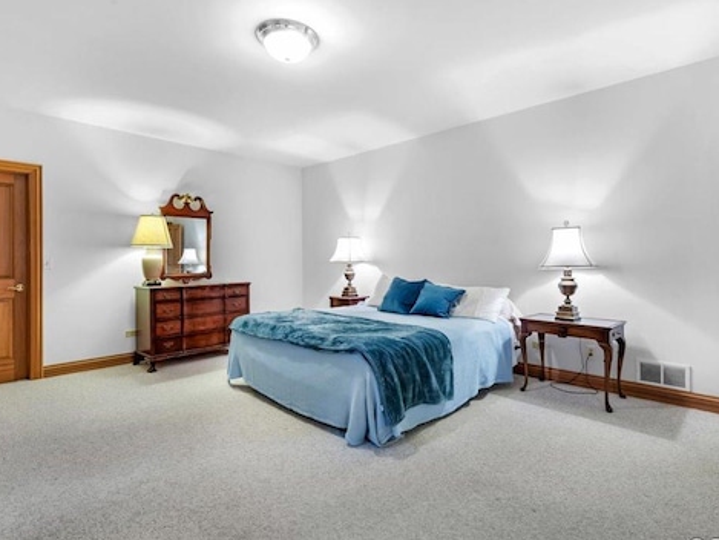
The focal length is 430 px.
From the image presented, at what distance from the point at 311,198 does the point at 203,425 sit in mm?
4082

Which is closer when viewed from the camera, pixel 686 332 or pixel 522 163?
pixel 686 332

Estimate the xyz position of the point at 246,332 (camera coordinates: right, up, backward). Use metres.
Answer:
(-0.98, -0.53, -3.79)

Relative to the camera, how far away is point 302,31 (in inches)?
105

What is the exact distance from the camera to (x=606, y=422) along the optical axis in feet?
9.71

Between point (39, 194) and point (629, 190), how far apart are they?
548 centimetres

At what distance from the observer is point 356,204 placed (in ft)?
19.2

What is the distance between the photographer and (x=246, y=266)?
19.7 ft

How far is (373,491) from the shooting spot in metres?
2.20

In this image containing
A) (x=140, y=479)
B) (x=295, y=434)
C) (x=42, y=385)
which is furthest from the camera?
(x=42, y=385)

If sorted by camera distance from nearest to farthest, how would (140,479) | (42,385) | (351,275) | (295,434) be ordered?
(140,479) < (295,434) < (42,385) < (351,275)

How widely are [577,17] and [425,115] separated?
6.24 feet

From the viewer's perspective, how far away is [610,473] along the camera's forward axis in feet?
7.49

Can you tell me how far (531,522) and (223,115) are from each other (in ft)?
13.8

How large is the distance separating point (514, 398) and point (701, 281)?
167 cm

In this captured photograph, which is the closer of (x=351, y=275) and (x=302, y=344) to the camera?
(x=302, y=344)

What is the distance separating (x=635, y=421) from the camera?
9.74 ft

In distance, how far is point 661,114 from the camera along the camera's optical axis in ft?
10.7

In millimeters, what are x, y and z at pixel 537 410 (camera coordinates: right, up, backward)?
(1351, -1054, -3251)

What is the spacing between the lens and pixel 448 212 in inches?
188

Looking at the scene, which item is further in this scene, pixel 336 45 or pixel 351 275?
pixel 351 275

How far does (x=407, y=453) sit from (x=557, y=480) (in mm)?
826

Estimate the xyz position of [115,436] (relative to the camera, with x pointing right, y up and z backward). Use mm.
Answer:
(-1577, -1072, -2909)
